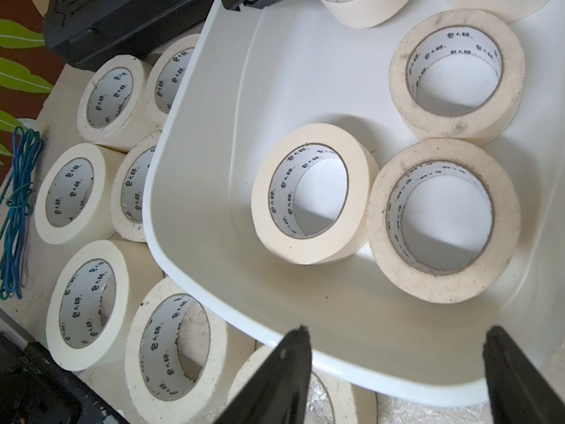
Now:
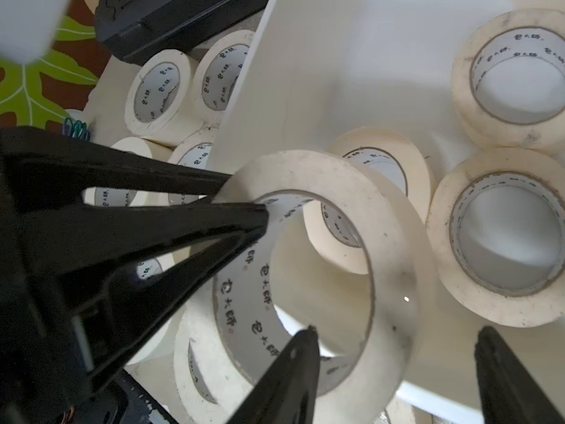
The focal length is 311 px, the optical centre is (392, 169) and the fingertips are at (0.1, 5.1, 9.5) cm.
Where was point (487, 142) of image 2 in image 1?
[421, 134]
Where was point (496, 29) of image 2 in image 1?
[429, 28]
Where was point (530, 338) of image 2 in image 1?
[456, 313]
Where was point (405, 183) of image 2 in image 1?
[346, 176]
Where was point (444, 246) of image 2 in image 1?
[380, 232]
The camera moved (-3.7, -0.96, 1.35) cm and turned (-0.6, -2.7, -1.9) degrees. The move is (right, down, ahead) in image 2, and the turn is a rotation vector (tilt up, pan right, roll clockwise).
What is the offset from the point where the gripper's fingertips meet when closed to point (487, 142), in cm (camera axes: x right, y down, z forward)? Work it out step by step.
Same point in image 1: (421, 134)
Lens distortion: small
Corrected for the turn = (421, 134) rotated by (0.6, 2.7, 1.9) degrees = (437, 132)
Parallax in x = 437 - 487 = -50 px
Pixels from centre = 437 - 392 = 45 px
Depth = (focal length · move right - pixels from centre · move ahead) / parallax = (311 · (-3.7) - 45 · 1.35) / (-50) = (-1150.7 - 60.75) / (-50) = -1211.45 / (-50) = 24.2 cm
Right of the camera = (x - centre x) · depth / focal length = (487 - 392) · 24.2 / 311 = 7.4 cm
Down from the camera = (y - centre y) · depth / focal length = (142 - 169) · 24.2 / 311 = -2.1 cm
Offset = (right, down, depth) - fingertips = (7.4, -2.1, 24.2) - (0.1, 5.1, 9.5) = (7.3, -7.2, 14.7) cm
Between the fingers? no
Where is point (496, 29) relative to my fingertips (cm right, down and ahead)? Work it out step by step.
Same point in image 1: (429, 28)
Lens distortion: small
Corrected for the turn = (429, 28) rotated by (0.6, 2.7, 1.9) degrees = (449, 25)
Parallax in x = 449 - 496 = -47 px
Pixels from centre = 449 - 392 = 57 px
Depth = (focal length · move right - pixels from centre · move ahead) / parallax = (311 · (-3.7) - 57 · 1.35) / (-47) = (-1150.7 - 76.95) / (-47) = -1227.65 / (-47) = 26.1 cm
Right of the camera ≈ 8.8 cm
Down from the camera ≈ -11.0 cm
Offset = (right, down, depth) - fingertips = (8.8, -11.0, 26.1) - (0.1, 5.1, 9.5) = (8.7, -16.1, 16.6) cm
Between the fingers? no
